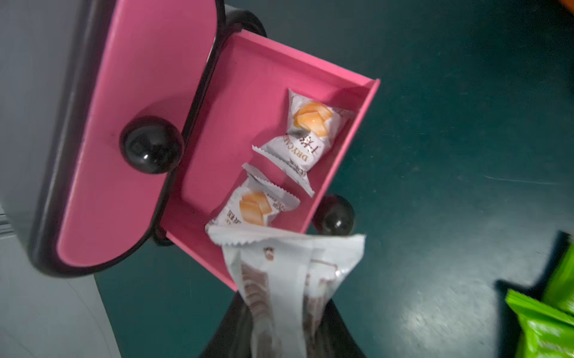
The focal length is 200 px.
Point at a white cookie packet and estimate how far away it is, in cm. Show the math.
Pixel: (315, 122)
Endpoints: (283, 170), (318, 101)
Span in pixels = sqrt((318 - 283)^2 + (170 - 101)^2) = 77 px
True span ≈ 5.2 cm
Depth = focal length * true span / span in pixels = 200 * 5.2 / 77 = 13.5 cm
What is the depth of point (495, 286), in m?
0.17
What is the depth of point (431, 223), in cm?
18.3
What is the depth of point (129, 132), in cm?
10.7
